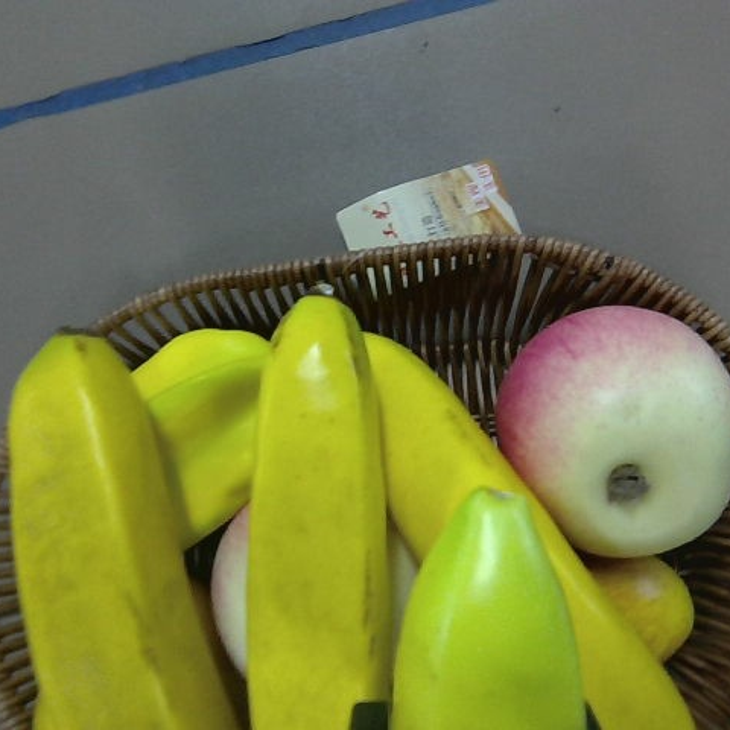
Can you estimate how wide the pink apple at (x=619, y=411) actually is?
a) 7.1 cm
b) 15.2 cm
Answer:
a
